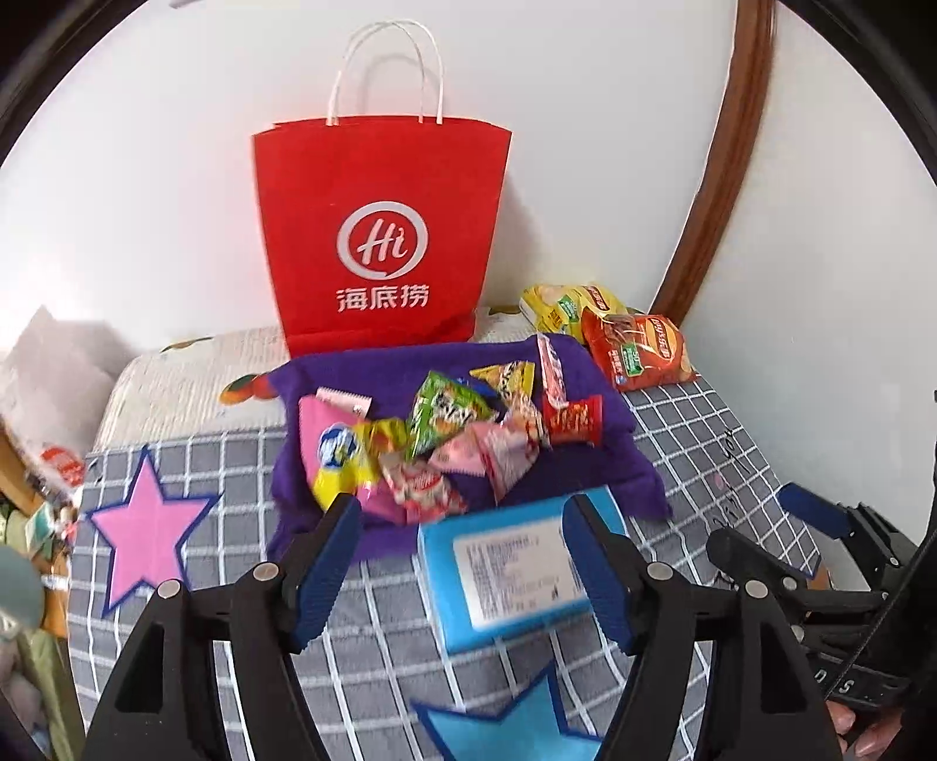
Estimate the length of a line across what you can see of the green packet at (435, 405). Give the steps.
Actual span ≈ 5.2 cm
Edge pixels: (423, 383), (452, 436)
Apparent span = √((452 - 423)² + (436 - 383)²) = 60 px
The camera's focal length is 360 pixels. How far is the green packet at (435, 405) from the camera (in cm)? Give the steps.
Depth = focal length × actual span / apparent span = 360 × 5.2 / 60 = 31.2 cm
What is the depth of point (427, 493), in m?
0.277
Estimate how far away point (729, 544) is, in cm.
11.2
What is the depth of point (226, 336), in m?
0.417
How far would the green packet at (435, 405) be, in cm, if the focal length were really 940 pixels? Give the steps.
Depth = focal length × actual span / apparent span = 940 × 5.2 / 60 = 81.5 cm
